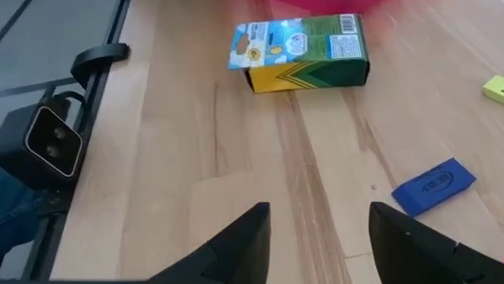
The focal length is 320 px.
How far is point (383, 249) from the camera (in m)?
0.092
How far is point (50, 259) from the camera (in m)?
0.212
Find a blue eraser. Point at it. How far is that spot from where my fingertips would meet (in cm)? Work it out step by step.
Where the fingertips would meet: at (318, 212), depth ≈ 10.9 cm
Blue eraser: at (433, 186), depth ≈ 20.4 cm
Forward = object depth - fingertip depth = 20.4 - 10.9 = 9.5 cm
Right of the fingertips ≈ 8.2 cm
Down from the fingertips ≈ 0.0 cm
Total distance = √(forward² + right² + down²) = √(9.5² + 8.2² + 0.0²) = 12.5 cm
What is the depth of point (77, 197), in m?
0.241
